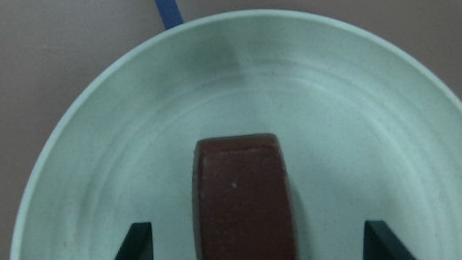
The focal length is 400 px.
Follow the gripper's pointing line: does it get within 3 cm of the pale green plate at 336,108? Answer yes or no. no
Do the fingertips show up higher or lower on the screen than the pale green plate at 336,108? lower
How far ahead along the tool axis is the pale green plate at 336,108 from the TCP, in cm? roughly 3.6 cm
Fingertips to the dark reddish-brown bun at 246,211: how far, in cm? roughly 2.9 cm
